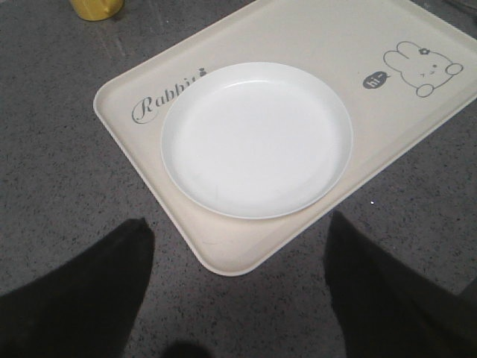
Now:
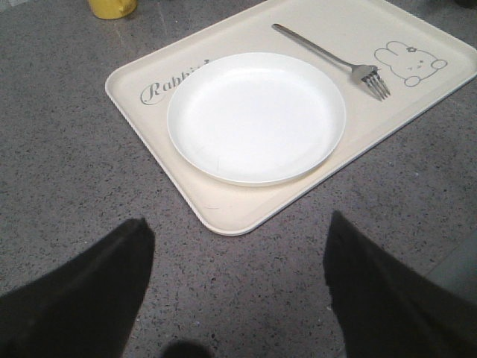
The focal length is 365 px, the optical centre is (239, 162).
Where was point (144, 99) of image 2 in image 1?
[136, 117]
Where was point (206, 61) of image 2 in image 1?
[202, 71]
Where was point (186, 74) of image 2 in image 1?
[180, 87]
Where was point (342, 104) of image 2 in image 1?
[348, 123]
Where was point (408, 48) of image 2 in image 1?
[421, 50]
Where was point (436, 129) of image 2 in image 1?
[449, 147]
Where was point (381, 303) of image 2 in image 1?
on the gripper
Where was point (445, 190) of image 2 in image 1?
[458, 219]
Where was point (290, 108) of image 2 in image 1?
[292, 125]
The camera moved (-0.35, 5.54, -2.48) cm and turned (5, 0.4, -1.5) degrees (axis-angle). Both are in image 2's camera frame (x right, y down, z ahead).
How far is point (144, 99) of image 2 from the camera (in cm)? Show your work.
In image 1: (136, 117)
Lens distortion: small
Without the rotation = (136, 117) rotated by (-5, -0.4, 1.5) degrees = (135, 146)
Parallax in y = 146 - 99 = 47 px
Pixels from centre = 146 - 162 = -16 px
Depth = (focal length * move down - pixels from centre * move ahead) / parallax = (365 * 5.54 - (-16) * (-2.48)) / 47 = (2022.1 - 39.68) / 47 = 1982.42 / 47 = 42.2 cm
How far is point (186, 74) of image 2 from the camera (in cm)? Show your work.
In image 1: (180, 87)
Lens distortion: small
Without the rotation = (180, 87) rotated by (-5, -0.4, 1.5) degrees = (180, 118)
Parallax in y = 118 - 74 = 44 px
Pixels from centre = 118 - 162 = -44 px
Depth = (focal length * move down - pixels from centre * move ahead) / parallax = (365 * 5.54 - (-44) * (-2.48)) / 44 = (2022.1 - 109.12) / 44 = 1912.98 / 44 = 43.5 cm
